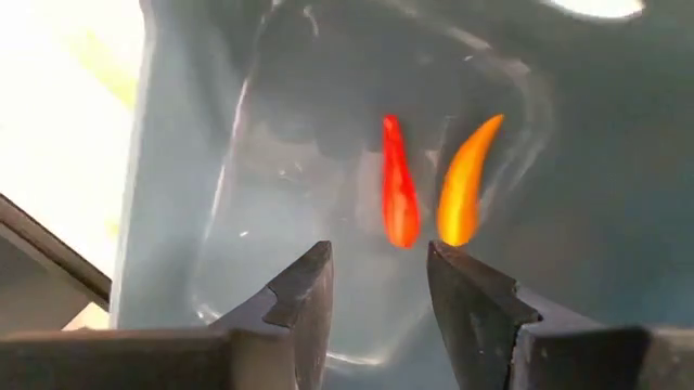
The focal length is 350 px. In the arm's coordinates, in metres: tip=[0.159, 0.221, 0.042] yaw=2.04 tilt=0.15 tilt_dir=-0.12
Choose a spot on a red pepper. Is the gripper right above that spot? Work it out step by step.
Red pepper: pixel (398, 194)
Going straight down, the gripper lands at: (386, 198)
Error right in the picture ≈ 0.005 m
Error up in the picture ≈ 0.002 m
Picture right, in the arm's axes = (cos(yaw), sin(yaw)) = (cos(2.04), sin(2.04)) = (-0.452, 0.892)
Picture up, in the arm's axes = (-sin(yaw), cos(yaw)) = (-0.892, -0.452)
Move = error right × picture right + error up × picture up = 0.005 × (-0.452, 0.892) + 0.002 × (-0.892, -0.452) = (-0.004, 0.004) m
New position = tip + move = (0.159, 0.221) + (-0.004, 0.004) = (0.155, 0.225) m
Distance to move = √((-0.004)² + 0.004²) = 0.006 m
Lined up (within 0.02 m)? 0.006 < 0.02, so yes
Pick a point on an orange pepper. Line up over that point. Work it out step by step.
Orange pepper: pixel (464, 185)
Going straight down, the gripper lands at: (386, 198)
Error right in the picture ≈ 0.031 m
Error up in the picture ≈ 0.006 m
Picture right, in the arm's axes = (cos(yaw), sin(yaw)) = (cos(2.04), sin(2.04)) = (-0.452, 0.892)
Picture up, in the arm's axes = (-sin(yaw), cos(yaw)) = (-0.892, -0.452)
Move = error right × picture right + error up × picture up = 0.031 × (-0.452, 0.892) + 0.006 × (-0.892, -0.452) = (-0.019, 0.025) m
New position = tip + move = (0.159, 0.221) + (-0.019, 0.025) = (0.140, 0.246) m
Distance to move = √((-0.019)² + 0.025²) = 0.031 m
Already lined up (within 0.02 m)? 0.031 ≥ 0.02, so no
